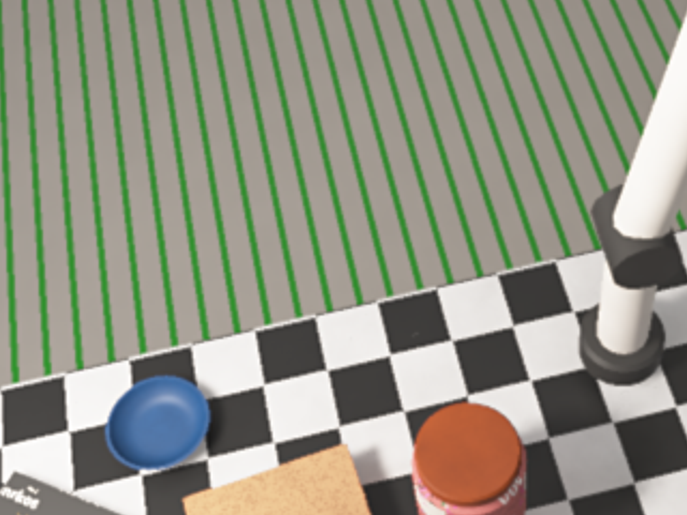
Input: Now determine: the bowl seen at (157, 423) or the jar seen at (471, 479), which is farther from the camera?
Output: The bowl.
Input: From the camera's point of view, is the point at (387, 166) or the point at (486, 475) farther away?
Output: The point at (387, 166).
Input: Which is farther from the spot the photo was taken from, the point at (172, 28) or the point at (299, 486)?
Output: The point at (172, 28).
Input: Estimate the camera's range to the point at (265, 477).
Output: 40.1 inches.
Input: Give the depth of the point at (415, 368) relative to the camera.
Output: 43.2 inches.
